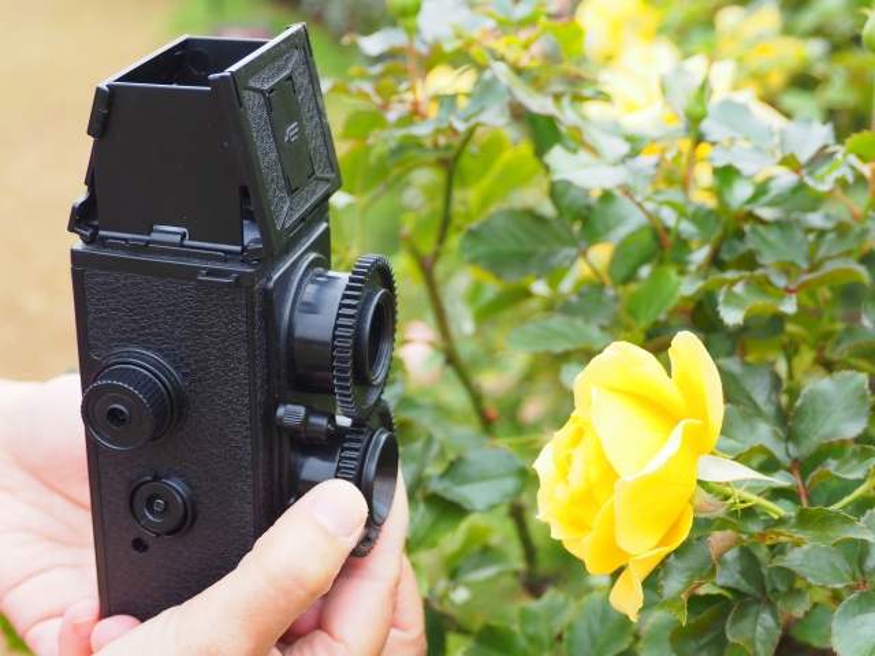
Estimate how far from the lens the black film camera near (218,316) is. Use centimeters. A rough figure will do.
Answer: Somewhere near 35 cm.
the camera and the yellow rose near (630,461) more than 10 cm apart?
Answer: yes
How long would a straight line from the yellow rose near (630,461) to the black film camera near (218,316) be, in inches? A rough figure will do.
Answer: Roughly 4 in in a straight line.
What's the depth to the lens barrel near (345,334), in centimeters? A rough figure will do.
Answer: That's 36 cm.
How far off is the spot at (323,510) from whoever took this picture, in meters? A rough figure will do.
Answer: 0.36 m.
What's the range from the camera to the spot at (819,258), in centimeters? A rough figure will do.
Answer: Roughly 40 cm from the viewpoint.
